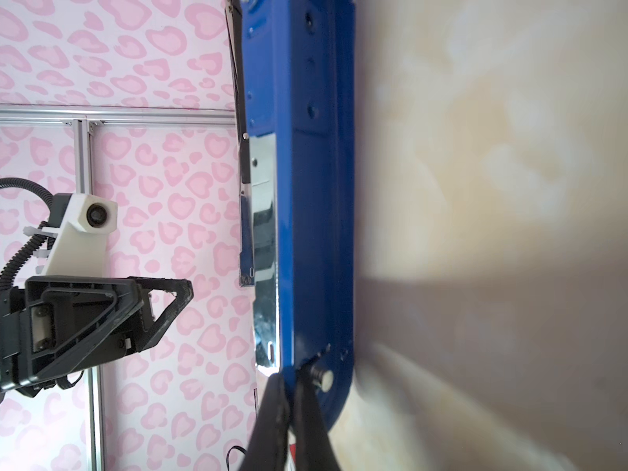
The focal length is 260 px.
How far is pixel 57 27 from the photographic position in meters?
0.418

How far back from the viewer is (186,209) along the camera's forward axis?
2.334 feet

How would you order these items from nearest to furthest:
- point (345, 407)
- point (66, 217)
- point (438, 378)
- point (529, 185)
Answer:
1. point (529, 185)
2. point (438, 378)
3. point (345, 407)
4. point (66, 217)

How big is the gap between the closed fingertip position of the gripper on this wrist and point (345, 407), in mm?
52

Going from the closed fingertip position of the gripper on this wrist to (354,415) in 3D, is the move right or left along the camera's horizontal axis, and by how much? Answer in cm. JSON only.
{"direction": "right", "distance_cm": 2.8}

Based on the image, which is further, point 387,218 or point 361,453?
point 361,453

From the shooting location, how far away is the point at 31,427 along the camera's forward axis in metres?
0.563

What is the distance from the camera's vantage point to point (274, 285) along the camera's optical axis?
0.086 metres

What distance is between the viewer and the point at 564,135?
0.043 meters

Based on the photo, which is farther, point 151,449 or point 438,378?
point 151,449

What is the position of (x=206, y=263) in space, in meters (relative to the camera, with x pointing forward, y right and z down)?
(0.719, -0.306, 0.076)

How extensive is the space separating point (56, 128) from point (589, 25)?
0.941m

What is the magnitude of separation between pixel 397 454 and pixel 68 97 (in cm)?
87.8

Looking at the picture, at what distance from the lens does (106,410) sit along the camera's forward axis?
2.027 ft

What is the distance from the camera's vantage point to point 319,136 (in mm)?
85

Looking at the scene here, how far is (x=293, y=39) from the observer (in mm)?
77

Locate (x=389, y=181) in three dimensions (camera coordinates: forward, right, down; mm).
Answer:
(83, 22, -15)

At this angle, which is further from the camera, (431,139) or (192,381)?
(192,381)

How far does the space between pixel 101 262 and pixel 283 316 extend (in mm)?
236

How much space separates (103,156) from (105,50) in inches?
10.82

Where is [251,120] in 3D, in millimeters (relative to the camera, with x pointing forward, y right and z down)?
(94, -23, -39)

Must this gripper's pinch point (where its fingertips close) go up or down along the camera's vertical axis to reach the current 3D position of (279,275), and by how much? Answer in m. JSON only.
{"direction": "up", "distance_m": 0.039}

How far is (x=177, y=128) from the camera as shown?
0.717 meters

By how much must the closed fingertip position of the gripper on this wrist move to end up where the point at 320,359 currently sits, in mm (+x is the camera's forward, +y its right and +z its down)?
(-1, 12, -10)

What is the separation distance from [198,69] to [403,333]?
2.207 ft

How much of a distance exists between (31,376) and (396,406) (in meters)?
0.216

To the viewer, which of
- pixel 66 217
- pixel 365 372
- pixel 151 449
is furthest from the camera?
pixel 151 449
